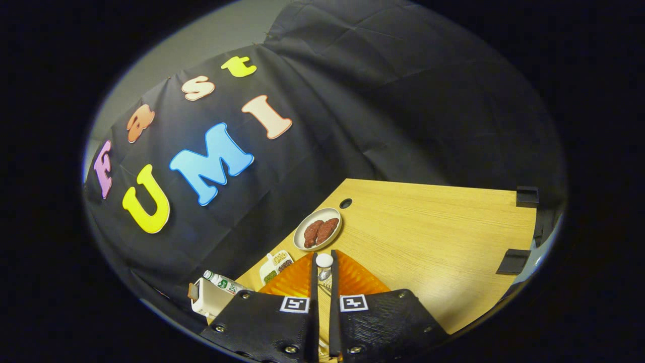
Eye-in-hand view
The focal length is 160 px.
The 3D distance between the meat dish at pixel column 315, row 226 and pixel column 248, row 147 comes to 537 mm.
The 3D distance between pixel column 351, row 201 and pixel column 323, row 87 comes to 740 mm.
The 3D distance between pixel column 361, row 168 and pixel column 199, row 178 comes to 889 mm.
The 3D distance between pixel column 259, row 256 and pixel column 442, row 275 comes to 766 mm.
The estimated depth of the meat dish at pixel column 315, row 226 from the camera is 537 mm.
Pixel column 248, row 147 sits 719 mm from the camera.
